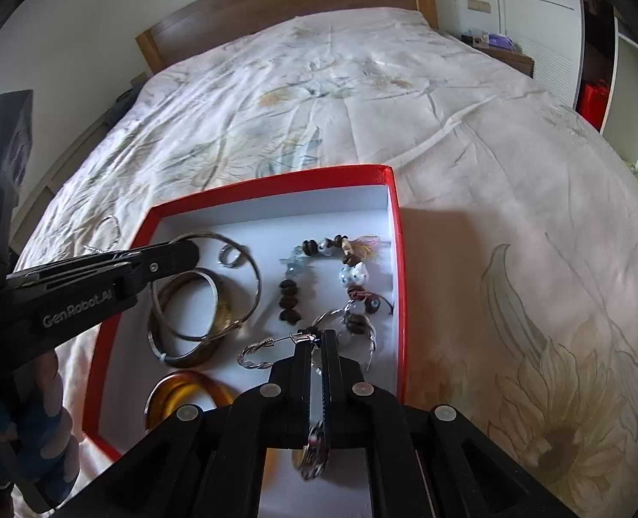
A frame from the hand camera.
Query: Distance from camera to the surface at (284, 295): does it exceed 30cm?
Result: No
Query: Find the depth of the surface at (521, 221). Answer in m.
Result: 0.144m
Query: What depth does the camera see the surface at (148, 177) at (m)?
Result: 0.323m
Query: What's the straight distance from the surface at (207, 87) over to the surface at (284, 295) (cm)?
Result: 72.7cm
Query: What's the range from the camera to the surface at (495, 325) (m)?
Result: 0.121m
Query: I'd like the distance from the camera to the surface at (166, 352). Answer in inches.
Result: 6.3in
